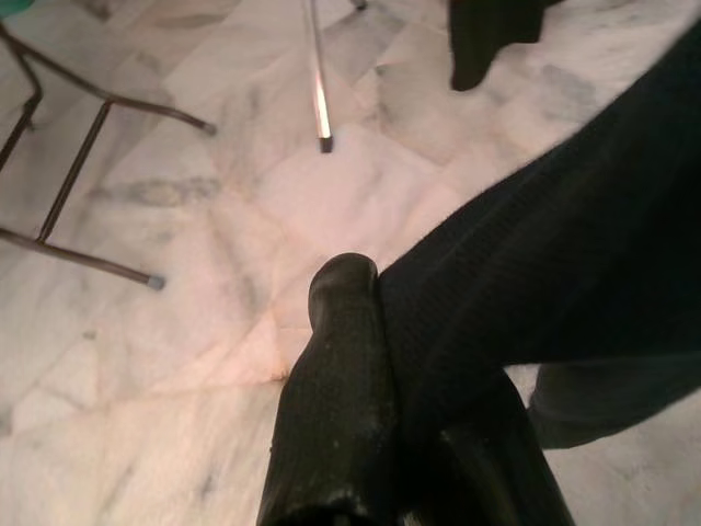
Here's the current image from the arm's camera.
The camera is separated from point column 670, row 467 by 58.4 centimetres.
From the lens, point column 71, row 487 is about 77.1 centimetres away.
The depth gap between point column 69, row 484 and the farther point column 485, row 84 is 13.6 centimetres.
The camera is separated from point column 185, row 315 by 84.9 centimetres.
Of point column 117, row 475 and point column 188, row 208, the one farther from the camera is point column 188, row 208.
